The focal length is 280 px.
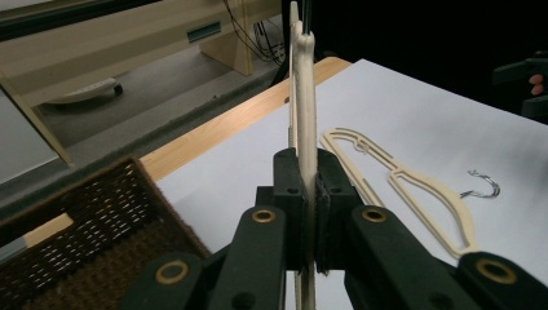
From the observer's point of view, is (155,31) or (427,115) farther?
(155,31)

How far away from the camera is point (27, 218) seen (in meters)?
0.292

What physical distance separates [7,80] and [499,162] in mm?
1549

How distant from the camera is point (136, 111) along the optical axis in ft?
5.315

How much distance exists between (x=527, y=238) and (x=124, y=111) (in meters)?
1.778

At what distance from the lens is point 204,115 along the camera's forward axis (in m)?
1.577

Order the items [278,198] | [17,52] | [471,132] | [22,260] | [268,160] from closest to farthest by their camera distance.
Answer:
[278,198]
[22,260]
[268,160]
[471,132]
[17,52]

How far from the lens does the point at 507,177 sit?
45.3cm

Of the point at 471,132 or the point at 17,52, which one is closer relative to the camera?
the point at 471,132

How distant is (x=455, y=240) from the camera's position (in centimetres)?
37.9

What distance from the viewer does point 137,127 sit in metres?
1.516

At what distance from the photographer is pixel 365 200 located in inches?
16.86

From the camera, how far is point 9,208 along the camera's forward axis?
1.163 meters

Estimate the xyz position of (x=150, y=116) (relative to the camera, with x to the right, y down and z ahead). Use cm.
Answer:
(-70.0, -21.7, 158.2)

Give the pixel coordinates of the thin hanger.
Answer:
(304,97)

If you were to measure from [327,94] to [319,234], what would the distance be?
0.589 meters

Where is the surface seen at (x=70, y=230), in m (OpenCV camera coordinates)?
(-0.243, 0.090, 0.331)

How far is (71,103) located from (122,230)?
5.623ft
